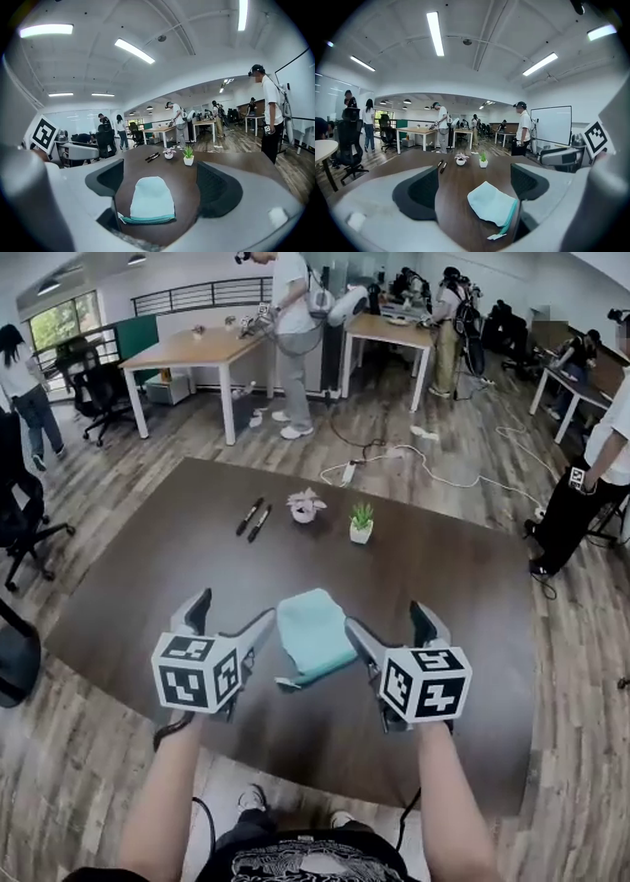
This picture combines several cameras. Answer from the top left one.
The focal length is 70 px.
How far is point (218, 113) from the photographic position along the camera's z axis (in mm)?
2451

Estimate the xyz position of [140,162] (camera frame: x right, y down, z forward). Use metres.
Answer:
(-0.138, 0.289, 0.524)

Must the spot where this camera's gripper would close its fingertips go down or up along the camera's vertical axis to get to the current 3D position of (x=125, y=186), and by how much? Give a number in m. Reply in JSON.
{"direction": "down", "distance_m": 0.251}

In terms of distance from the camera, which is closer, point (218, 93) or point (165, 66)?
point (165, 66)

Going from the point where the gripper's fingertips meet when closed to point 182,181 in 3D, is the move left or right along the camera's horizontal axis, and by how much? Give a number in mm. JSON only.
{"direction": "right", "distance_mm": 114}

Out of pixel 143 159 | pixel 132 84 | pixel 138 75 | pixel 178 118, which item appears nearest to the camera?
pixel 143 159

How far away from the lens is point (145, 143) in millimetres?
2696

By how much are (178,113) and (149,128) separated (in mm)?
1909

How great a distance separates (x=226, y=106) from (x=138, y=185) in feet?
18.276

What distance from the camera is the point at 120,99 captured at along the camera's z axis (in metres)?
4.725

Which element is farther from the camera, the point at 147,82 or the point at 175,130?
the point at 147,82

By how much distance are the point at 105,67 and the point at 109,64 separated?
232mm

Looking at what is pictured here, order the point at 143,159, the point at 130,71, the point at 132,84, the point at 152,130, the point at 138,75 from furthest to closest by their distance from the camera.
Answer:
the point at 132,84
the point at 138,75
the point at 130,71
the point at 152,130
the point at 143,159

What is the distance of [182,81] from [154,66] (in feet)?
5.008

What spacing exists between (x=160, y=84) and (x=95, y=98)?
3847 millimetres

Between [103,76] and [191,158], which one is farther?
[103,76]

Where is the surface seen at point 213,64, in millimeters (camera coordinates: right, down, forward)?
(1772, -1934, 1674)

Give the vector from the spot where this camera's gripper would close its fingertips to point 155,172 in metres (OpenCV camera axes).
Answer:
(-0.015, 0.226, 0.280)

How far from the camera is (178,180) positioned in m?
0.294

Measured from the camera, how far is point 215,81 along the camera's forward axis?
6.170 feet

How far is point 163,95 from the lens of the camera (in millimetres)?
2959

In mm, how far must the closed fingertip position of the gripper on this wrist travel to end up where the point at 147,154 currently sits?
596

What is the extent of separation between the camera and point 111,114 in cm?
429.0

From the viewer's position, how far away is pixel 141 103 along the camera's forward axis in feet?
12.462

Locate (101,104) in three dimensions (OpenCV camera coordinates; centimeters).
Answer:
(-349.3, -120.1, 374.1)

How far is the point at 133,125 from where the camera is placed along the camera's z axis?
9.480 ft

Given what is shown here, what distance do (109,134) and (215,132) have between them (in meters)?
3.847
